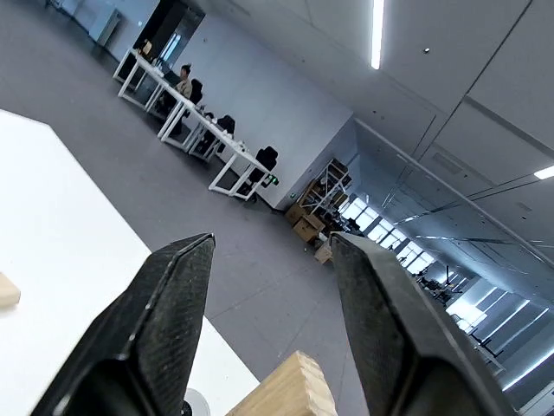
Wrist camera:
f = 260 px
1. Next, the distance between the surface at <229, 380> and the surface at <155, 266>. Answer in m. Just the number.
0.394
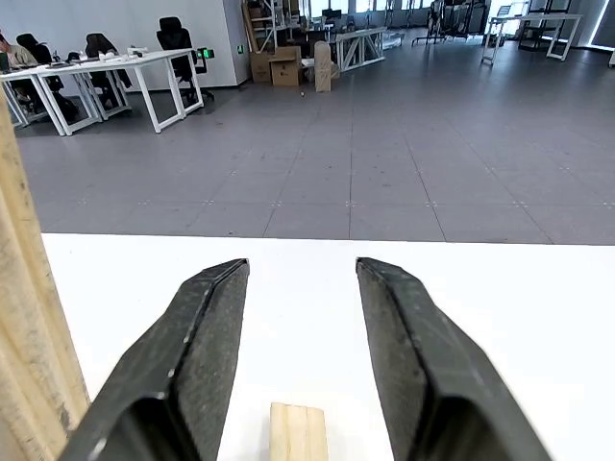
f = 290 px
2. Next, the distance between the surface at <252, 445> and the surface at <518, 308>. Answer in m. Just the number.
0.248
